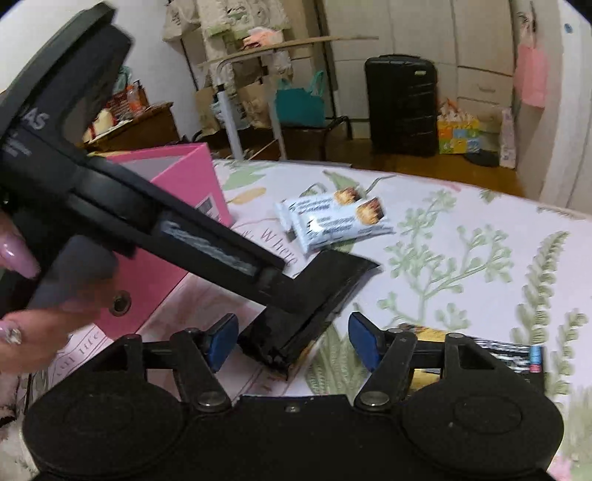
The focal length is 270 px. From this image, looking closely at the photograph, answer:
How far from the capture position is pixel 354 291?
0.721 feet

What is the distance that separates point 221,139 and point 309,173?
1.599 metres

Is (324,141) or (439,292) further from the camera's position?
(324,141)

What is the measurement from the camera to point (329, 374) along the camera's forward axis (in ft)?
0.562

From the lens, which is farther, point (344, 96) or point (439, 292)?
point (344, 96)

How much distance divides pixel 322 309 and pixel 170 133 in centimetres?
138.2

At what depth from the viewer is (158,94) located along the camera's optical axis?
1.396 meters

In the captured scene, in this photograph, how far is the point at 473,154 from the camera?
1.208 metres

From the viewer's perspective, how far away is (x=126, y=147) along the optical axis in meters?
1.041

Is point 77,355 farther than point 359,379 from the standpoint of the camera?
Yes

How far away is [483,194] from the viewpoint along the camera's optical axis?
0.295 metres

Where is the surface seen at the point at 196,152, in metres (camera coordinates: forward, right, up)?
(0.259, -0.098, 0.108)

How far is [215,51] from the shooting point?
1.061 meters

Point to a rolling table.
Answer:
(259, 56)

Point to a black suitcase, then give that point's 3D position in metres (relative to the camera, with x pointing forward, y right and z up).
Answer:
(402,104), at (1.125, 0.541, 0.751)

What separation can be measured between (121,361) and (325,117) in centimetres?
163.1

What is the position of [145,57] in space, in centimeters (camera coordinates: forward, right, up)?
(119.9, -91.0, 124.5)

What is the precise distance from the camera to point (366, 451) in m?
0.041

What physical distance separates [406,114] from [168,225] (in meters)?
1.416

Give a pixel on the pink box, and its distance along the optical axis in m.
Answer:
[178,185], 0.249 m
